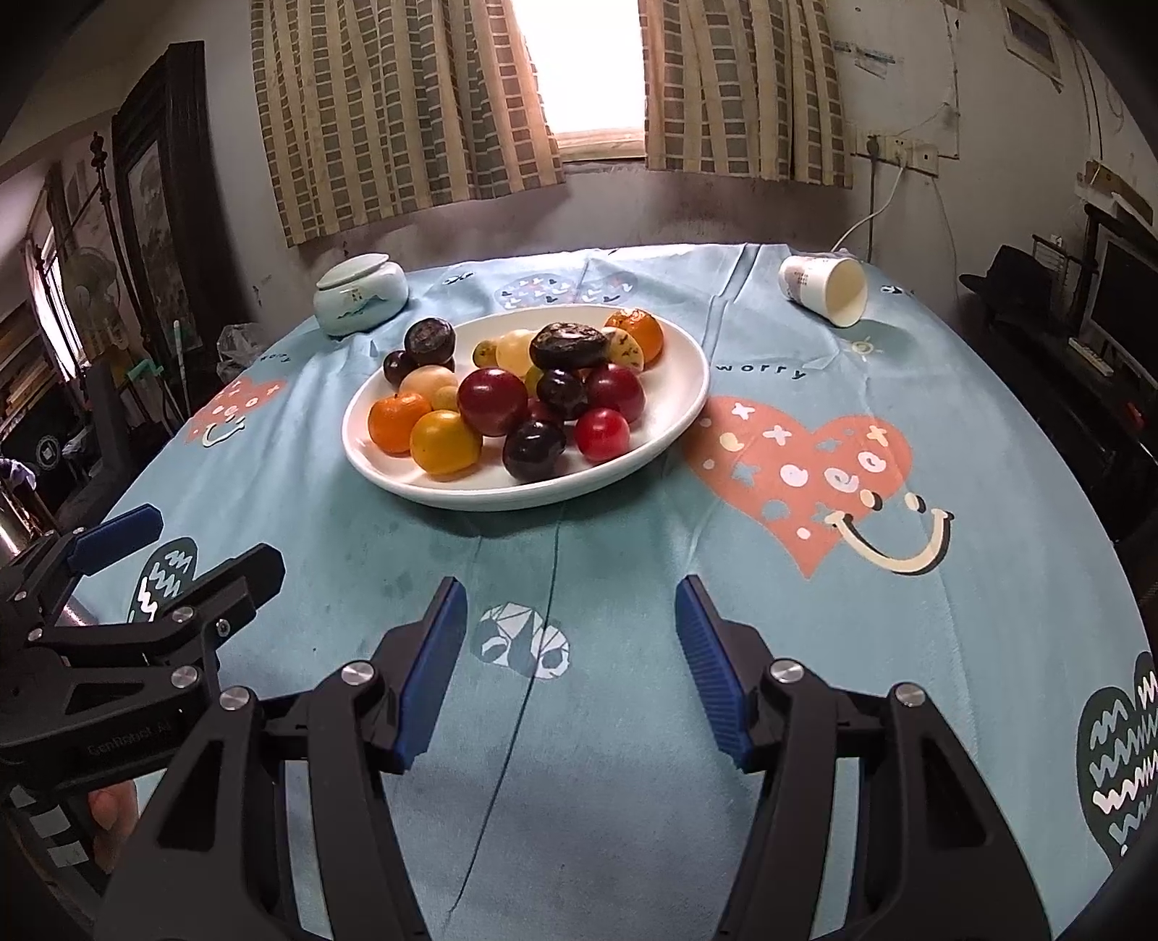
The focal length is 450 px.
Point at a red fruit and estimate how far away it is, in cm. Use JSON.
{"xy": [601, 429], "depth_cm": 23.8}
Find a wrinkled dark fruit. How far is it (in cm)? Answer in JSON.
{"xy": [533, 449], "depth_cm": 23.0}
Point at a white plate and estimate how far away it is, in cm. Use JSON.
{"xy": [677, 380], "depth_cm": 30.2}
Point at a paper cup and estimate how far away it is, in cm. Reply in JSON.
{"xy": [830, 285], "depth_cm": 35.2}
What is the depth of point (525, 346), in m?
0.33
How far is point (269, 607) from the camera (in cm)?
20.8
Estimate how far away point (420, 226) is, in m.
1.06
